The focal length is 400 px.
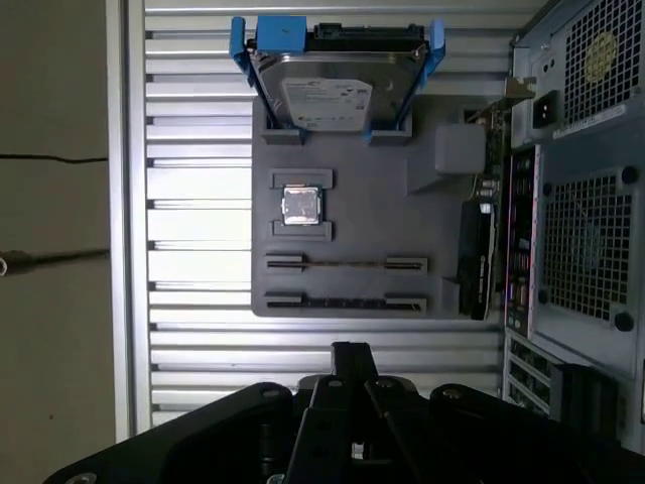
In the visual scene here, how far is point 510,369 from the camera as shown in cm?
35.7

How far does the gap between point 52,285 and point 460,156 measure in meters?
1.347

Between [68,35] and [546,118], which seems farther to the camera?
[68,35]

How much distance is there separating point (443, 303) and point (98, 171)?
1.177 metres

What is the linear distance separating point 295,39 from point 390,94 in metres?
0.083

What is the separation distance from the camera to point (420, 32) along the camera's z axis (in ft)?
0.706

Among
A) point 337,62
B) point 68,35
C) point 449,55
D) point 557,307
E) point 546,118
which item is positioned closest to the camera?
point 337,62

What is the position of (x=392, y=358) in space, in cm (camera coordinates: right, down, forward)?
(6.6, 10.6, 37.9)

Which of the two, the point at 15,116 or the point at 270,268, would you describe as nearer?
the point at 270,268

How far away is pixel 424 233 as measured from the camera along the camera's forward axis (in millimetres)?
365

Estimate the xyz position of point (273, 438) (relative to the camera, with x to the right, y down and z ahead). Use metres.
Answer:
(-0.013, 0.051, 0.106)

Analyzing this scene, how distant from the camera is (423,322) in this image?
377 mm

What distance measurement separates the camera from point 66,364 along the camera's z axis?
122.5 cm

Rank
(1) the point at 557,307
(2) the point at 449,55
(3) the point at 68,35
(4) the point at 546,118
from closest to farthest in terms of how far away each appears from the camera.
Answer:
(1) the point at 557,307
(4) the point at 546,118
(2) the point at 449,55
(3) the point at 68,35

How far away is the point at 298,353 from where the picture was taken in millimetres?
381

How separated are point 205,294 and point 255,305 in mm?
51

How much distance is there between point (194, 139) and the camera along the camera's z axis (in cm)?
37.3

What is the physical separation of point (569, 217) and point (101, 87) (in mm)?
1325

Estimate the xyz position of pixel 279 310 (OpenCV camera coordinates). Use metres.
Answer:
(-0.040, 0.057, 0.361)

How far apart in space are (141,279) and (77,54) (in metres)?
1.158

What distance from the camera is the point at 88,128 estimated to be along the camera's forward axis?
46.82 inches

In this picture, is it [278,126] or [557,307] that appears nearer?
[557,307]

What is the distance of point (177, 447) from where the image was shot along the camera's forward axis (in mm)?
84
